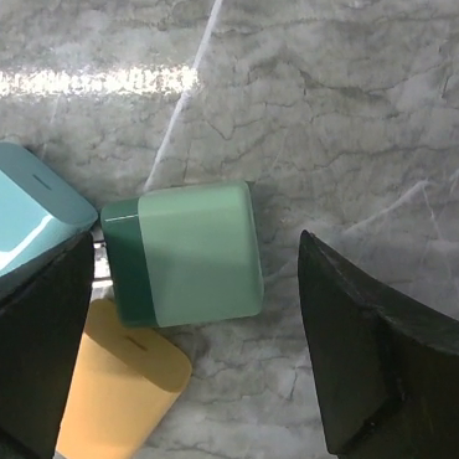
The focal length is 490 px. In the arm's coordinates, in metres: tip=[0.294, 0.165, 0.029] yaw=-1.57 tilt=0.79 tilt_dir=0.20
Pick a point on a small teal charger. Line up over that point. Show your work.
Small teal charger: at (9, 210)
Spot straight below the gripper: (192, 246)
Error right in the picture ≈ -0.057 m
Error up in the picture ≈ 0.011 m
Picture right, in the arm's axes = (cos(yaw), sin(yaw)) = (cos(-1.57), sin(-1.57)) = (0.001, -1.000)
Picture up, in the arm's axes = (-sin(yaw), cos(yaw)) = (1.000, 0.001)
Move = error right * picture right + error up * picture up = -0.057 * (0.001, -1.000) + 0.011 * (1.000, 0.001) = (0.011, 0.057) m
Goal = tip + move = (0.294, 0.165) + (0.011, 0.057) = (0.305, 0.222) m
Length of the move = sqrt(0.011^2 + 0.057^2) = 0.058 m
Lined up to begin with (within 0.02 m)? 0.058 >= 0.02, so no
